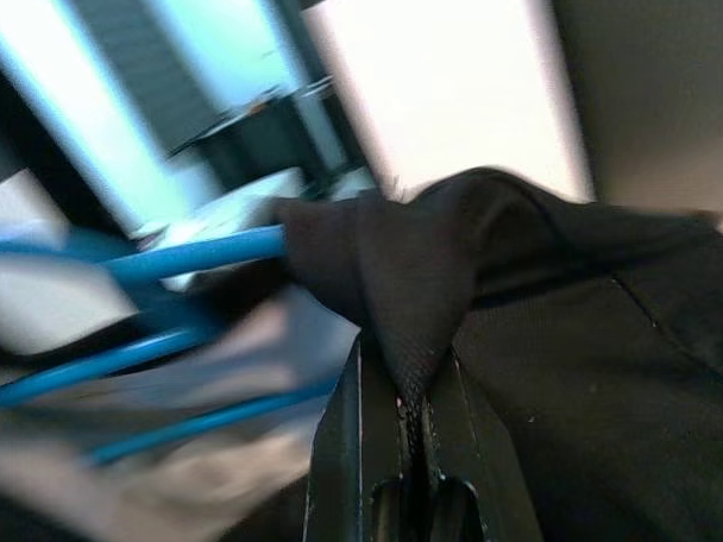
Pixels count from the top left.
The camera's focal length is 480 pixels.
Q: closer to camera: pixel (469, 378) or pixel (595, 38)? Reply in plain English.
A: Between pixel (469, 378) and pixel (595, 38), the one closer to the camera is pixel (469, 378).
